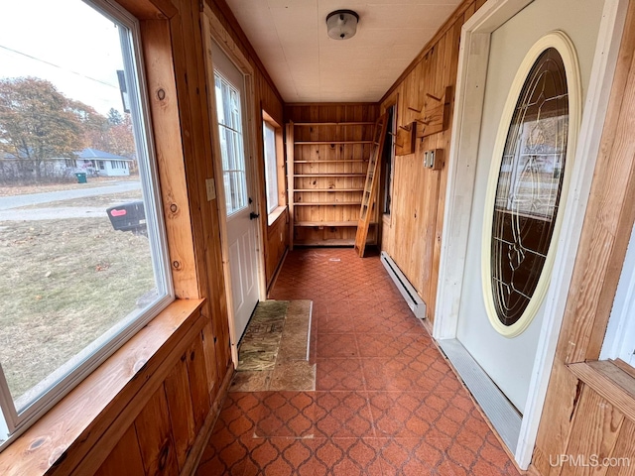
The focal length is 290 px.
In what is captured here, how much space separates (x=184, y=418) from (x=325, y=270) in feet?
9.07

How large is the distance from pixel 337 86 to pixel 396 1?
2000 mm

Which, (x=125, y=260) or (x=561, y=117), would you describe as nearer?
(x=125, y=260)

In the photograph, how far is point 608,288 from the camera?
950 mm

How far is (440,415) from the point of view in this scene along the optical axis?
159 centimetres

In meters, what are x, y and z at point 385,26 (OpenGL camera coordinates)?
(0.49, 1.53, -2.07)

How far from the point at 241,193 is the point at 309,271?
1739 mm

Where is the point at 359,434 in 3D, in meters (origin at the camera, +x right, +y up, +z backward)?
(0.22, -1.02, -1.47)

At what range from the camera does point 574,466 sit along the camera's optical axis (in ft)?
3.46

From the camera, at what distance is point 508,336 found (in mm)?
1629

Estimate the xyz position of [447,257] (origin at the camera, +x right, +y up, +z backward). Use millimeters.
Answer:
(953, -141, -2088)

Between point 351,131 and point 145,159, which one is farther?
point 351,131

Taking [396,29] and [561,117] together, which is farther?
[396,29]

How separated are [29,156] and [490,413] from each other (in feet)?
7.27

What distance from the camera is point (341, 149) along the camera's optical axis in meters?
4.82

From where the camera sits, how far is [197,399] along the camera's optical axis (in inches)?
55.4

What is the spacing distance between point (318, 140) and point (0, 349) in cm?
464

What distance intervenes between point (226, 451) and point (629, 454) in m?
1.54

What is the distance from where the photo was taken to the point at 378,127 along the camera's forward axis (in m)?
4.43

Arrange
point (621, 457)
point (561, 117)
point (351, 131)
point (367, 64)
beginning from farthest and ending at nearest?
point (351, 131) → point (367, 64) → point (561, 117) → point (621, 457)

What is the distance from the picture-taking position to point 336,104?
4645mm

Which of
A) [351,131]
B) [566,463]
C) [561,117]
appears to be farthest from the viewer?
[351,131]

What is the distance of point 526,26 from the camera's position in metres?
1.48
